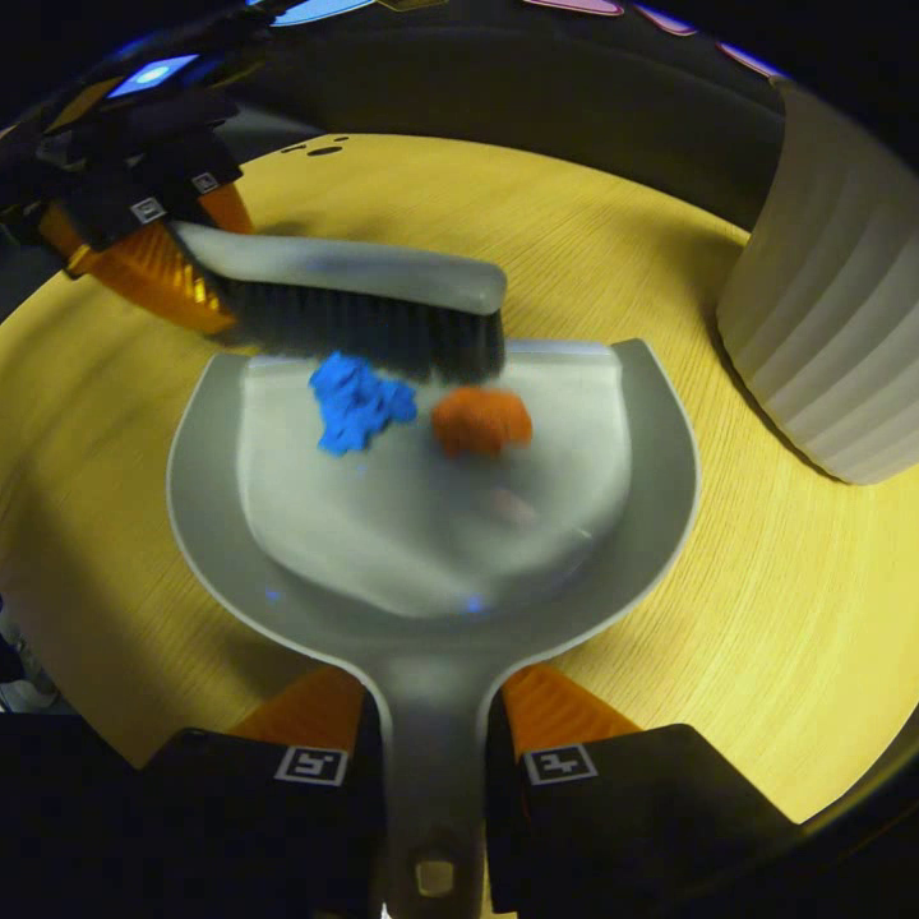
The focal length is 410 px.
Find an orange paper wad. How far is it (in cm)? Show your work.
Pixel: (481, 423)
Edges: (430, 421), (531, 421)
Size in the image = 531 - 430 = 101 px
Physical size ≈ 4.1 cm
Distance = focal length · physical size / size in the image = 410 · 4.1 / 101 = 16.6 cm
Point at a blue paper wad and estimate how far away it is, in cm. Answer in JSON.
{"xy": [358, 401], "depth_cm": 16.9}
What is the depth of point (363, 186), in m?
0.29
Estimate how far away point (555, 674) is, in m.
0.10
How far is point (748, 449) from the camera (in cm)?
16.1
